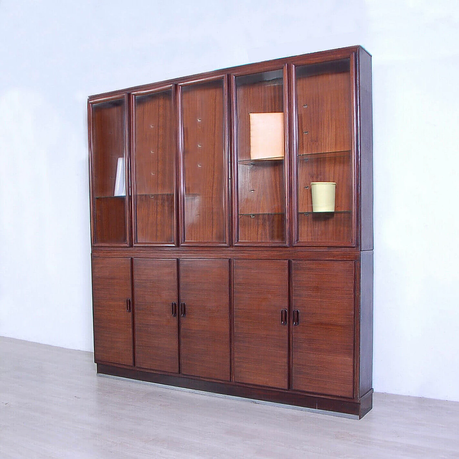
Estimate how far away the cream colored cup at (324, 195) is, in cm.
298.8
